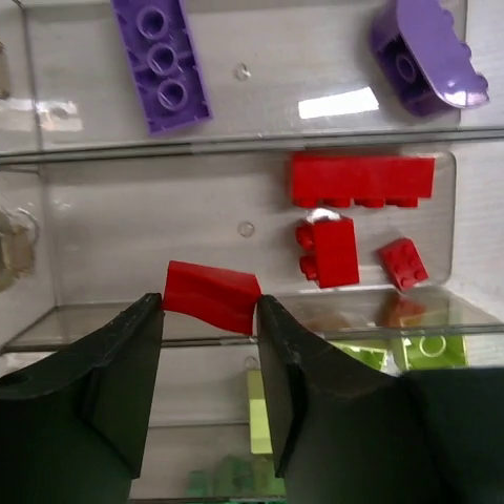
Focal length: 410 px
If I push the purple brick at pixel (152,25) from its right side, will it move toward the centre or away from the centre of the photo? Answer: away from the centre
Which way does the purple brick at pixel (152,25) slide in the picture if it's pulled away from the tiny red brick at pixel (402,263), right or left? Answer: left
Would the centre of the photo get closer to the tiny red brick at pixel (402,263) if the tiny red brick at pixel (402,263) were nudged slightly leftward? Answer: yes
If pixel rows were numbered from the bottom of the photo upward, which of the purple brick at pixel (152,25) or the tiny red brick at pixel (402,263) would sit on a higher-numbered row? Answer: the purple brick
